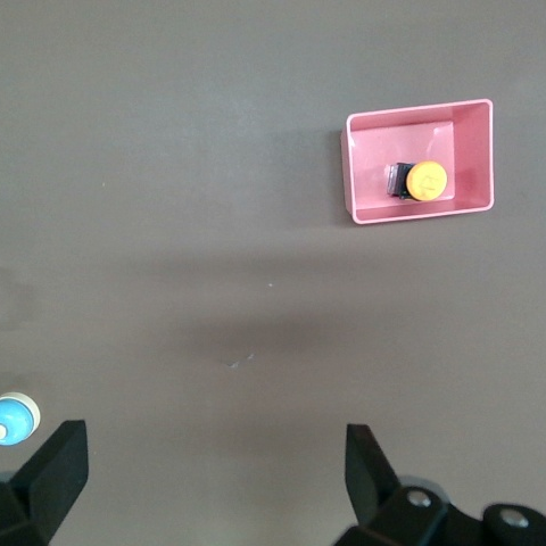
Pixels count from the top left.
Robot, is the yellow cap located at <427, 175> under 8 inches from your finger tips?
No.
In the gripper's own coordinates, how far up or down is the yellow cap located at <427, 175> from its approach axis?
Up: 4.9 inches.
